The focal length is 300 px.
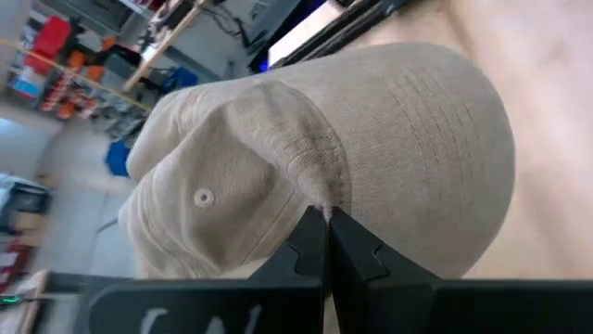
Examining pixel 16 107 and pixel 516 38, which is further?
pixel 16 107

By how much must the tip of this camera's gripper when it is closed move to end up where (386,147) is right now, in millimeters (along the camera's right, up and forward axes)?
(24, 28, 7)

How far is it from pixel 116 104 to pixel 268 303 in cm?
308.3

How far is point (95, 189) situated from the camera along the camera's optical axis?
4111 millimetres

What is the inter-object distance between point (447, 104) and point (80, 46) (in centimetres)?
299.1

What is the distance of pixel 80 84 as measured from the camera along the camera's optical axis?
8.044ft

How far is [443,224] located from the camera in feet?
0.409

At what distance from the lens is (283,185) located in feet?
0.391

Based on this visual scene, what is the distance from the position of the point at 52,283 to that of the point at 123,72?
158.4 cm

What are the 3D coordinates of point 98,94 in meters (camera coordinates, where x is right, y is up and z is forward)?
(-1.691, 0.640, 2.512)

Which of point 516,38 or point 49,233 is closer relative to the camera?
point 516,38

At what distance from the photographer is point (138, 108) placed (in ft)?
8.723

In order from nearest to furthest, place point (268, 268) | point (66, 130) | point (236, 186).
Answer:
point (268, 268) < point (236, 186) < point (66, 130)

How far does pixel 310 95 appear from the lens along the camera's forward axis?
4.87 inches

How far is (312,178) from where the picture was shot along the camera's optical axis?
0.105 meters

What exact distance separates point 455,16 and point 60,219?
18.813ft

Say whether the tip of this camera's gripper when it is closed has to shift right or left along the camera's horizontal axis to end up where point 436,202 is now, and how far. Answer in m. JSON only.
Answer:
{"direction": "right", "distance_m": 0.046}

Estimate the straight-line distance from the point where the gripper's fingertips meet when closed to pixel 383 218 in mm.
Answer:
23

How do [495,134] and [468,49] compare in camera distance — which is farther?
[468,49]

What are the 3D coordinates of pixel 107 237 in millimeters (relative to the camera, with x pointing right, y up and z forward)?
(-2187, -763, 3394)

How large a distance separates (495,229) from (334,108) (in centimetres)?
8.9

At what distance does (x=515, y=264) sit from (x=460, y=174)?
27.0 cm

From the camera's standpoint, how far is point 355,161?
0.112 metres

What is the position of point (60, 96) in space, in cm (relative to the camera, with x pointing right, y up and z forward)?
(-206.7, 63.4, 257.7)

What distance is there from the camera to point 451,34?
468mm

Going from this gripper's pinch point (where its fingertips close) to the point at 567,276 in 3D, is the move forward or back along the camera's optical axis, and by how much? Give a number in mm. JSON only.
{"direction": "forward", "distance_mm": 176}

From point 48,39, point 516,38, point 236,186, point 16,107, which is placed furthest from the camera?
point 16,107
